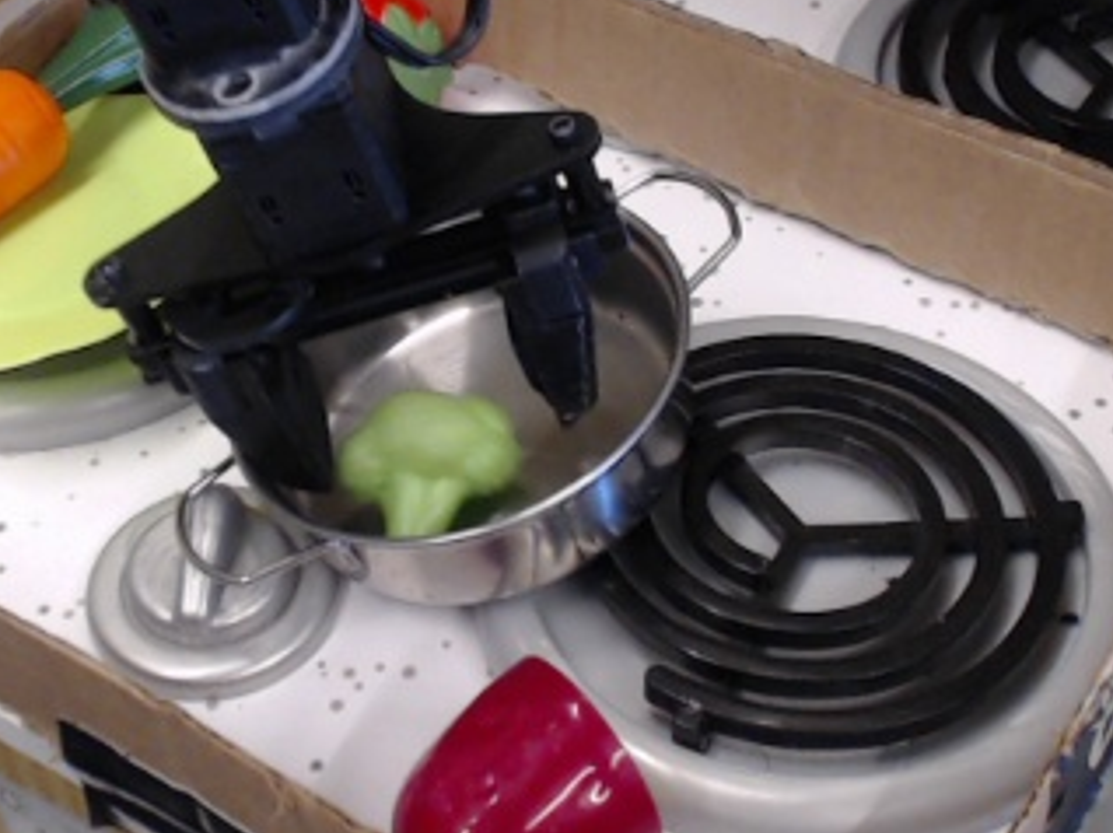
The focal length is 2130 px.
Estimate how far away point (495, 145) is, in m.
0.39
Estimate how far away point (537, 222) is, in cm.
39.5
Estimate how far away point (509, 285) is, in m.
0.40
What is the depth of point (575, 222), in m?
0.40
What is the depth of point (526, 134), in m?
0.39
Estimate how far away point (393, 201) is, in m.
0.38
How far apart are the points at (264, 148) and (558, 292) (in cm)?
6.4
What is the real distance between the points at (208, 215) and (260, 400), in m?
0.04
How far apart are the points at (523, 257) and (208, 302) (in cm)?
6.1
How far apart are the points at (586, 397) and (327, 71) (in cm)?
10.1
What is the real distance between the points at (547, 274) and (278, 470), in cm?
7.6
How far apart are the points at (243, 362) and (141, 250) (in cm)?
2.9
